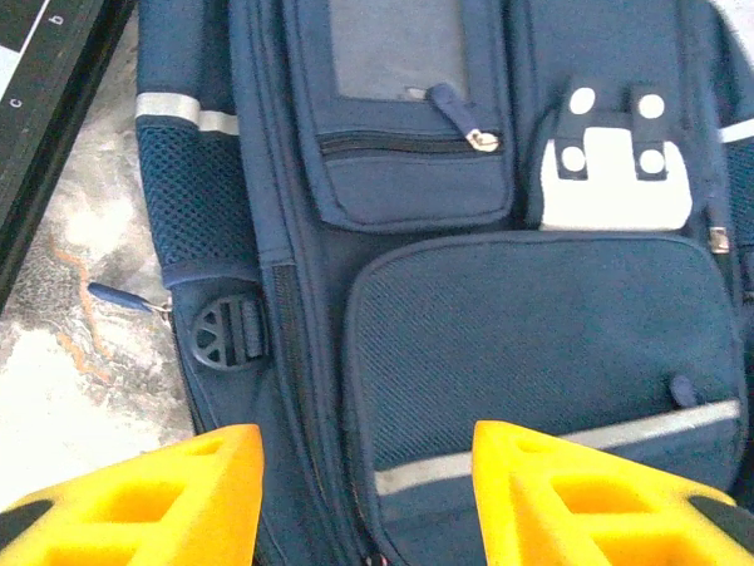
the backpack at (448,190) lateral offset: 43 mm to the right.
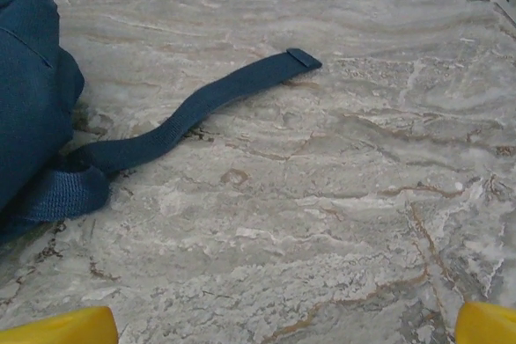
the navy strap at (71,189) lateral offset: 100 mm to the left.
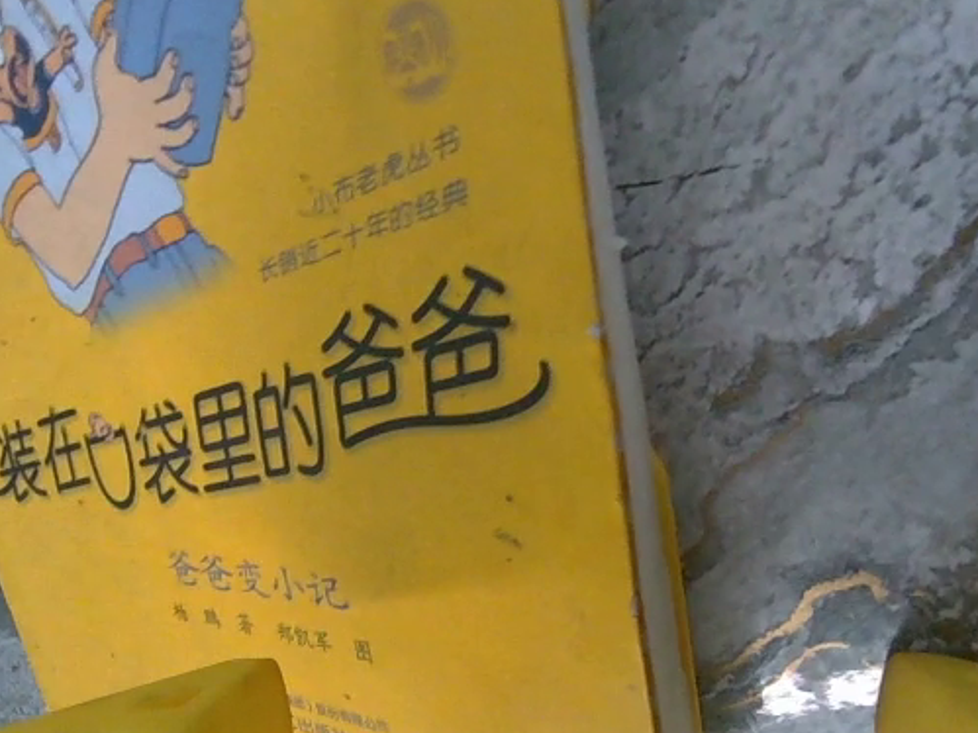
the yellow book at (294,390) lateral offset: 39 mm to the left.
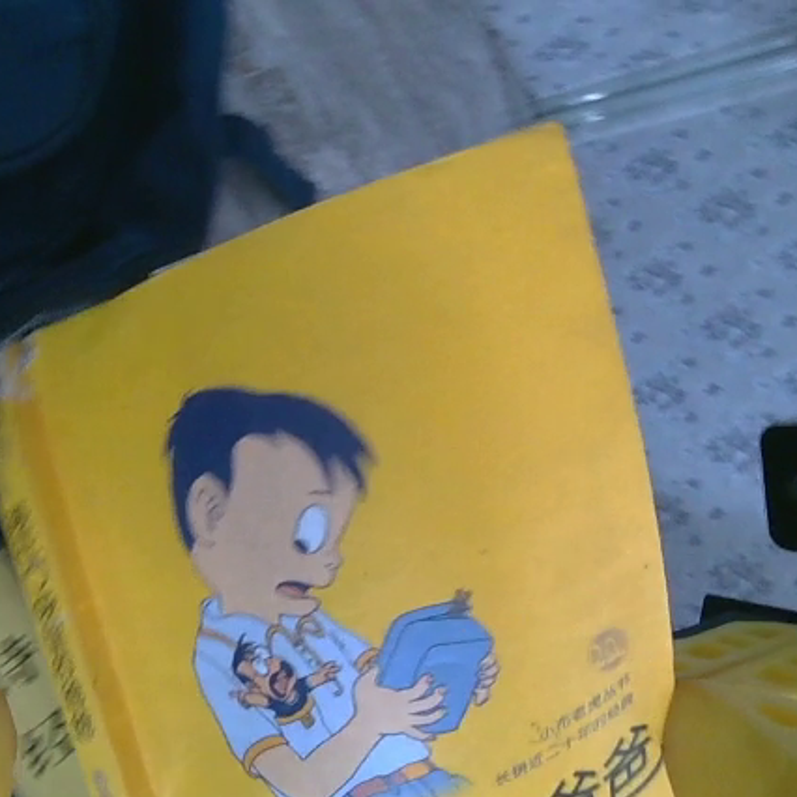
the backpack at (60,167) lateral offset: 64 mm to the left.
